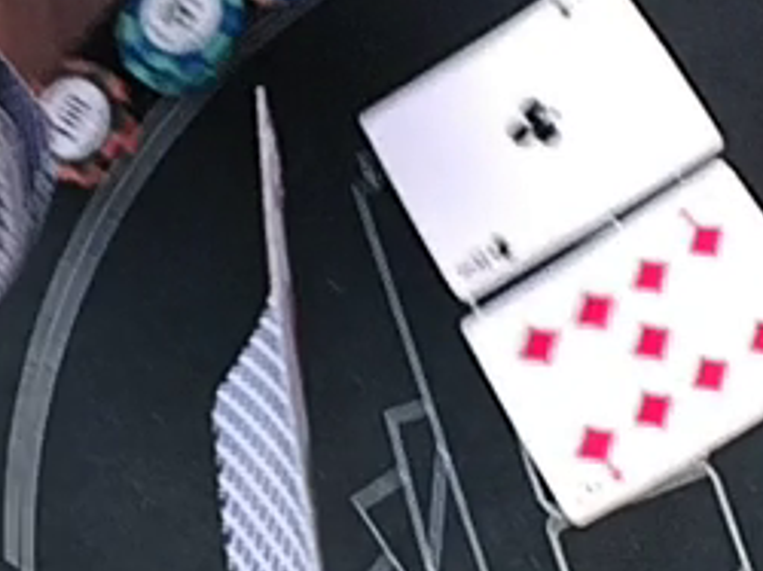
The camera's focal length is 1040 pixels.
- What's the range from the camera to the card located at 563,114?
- Roughly 0.284 metres
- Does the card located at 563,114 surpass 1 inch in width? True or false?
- True
